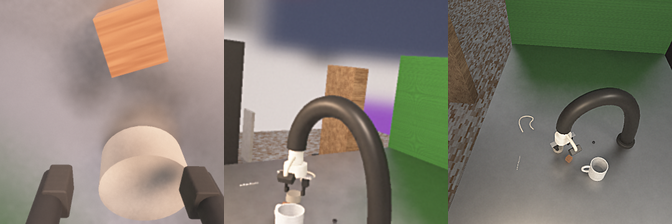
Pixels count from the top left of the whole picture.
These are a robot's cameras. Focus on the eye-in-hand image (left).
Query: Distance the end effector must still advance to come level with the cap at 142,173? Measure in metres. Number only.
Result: 0.011
